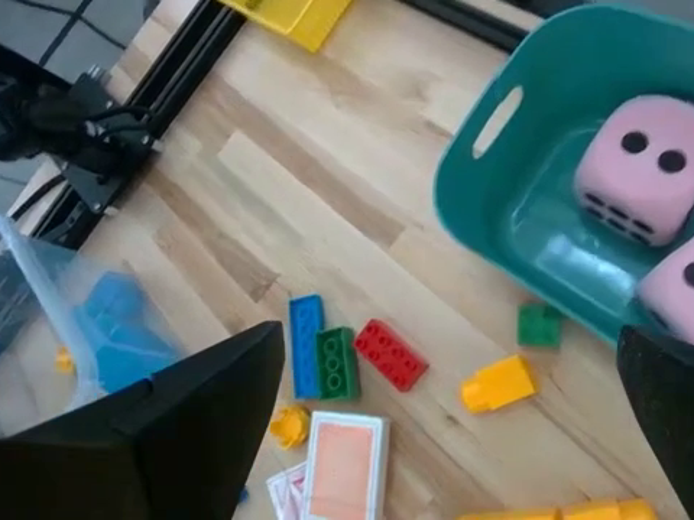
Input: Relative to the fingertips, is the small yellow block located at (288, 426) or the teal tub located at (606, 52) nearer? Answer in a sentence.
Output: Closest is the teal tub.
